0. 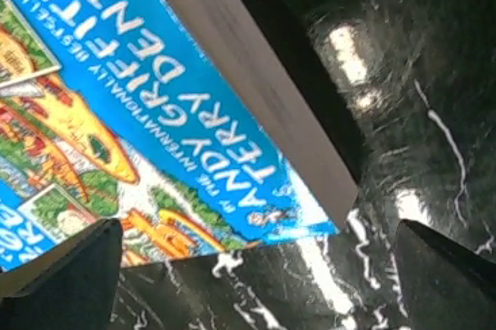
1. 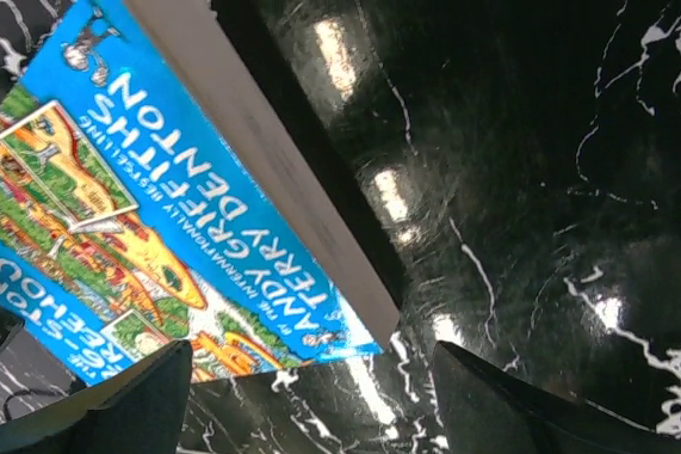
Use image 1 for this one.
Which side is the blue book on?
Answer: left
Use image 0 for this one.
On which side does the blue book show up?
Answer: left
